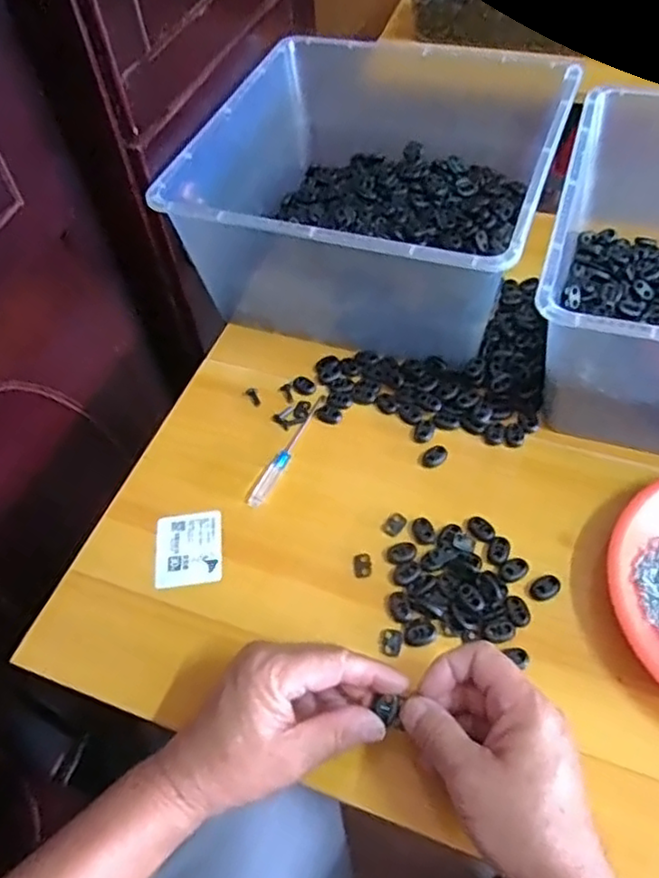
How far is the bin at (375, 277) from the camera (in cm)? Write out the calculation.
Edge pixels: (144, 197), (540, 197)
Actual size: about 36.7 cm
Size in the image = 540 - 144 = 396 px
Focal length: about 680 px
Depth = focal length * actual size / size in the image = 680 * 36.7 / 396 = 63.0 cm
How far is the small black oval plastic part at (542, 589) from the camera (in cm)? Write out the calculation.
Edge pixels: (528, 588), (560, 588)
Actual size: about 2.2 cm
Size in the image = 560 - 528 = 32 px
Depth = focal length * actual size / size in the image = 680 * 2.2 / 32 = 46.8 cm
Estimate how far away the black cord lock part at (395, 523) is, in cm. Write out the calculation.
Edge pixels: (402, 515), (386, 535)
Actual size: about 1.9 cm
Size in the image = sqrt((402 - 386)^2 + (535 - 515)^2) = 26 px
Depth = focal length * actual size / size in the image = 680 * 1.9 / 26 = 49.7 cm
